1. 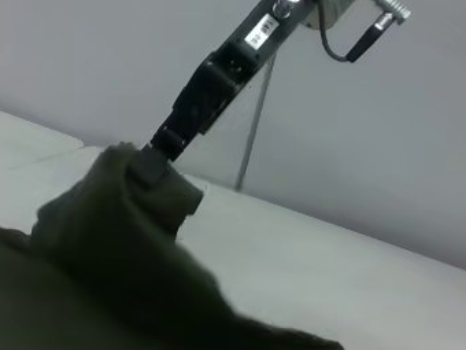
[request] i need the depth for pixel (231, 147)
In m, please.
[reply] 0.893
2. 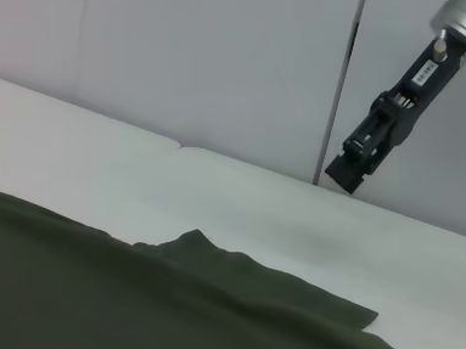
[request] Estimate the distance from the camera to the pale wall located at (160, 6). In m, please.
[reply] 0.929
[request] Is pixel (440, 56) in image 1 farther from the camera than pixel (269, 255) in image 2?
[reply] Yes.
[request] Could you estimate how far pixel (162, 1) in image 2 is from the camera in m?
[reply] 0.926
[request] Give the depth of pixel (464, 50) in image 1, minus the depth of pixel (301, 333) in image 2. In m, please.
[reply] 0.294
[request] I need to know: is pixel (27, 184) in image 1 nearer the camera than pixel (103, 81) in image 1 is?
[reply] Yes.
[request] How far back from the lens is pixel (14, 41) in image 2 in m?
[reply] 1.025
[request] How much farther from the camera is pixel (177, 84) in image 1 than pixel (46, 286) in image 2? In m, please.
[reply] 0.376
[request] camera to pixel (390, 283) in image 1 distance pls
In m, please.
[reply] 0.754
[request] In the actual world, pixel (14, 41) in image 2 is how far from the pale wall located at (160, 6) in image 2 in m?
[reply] 0.232
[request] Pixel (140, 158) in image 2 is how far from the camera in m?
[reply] 0.852
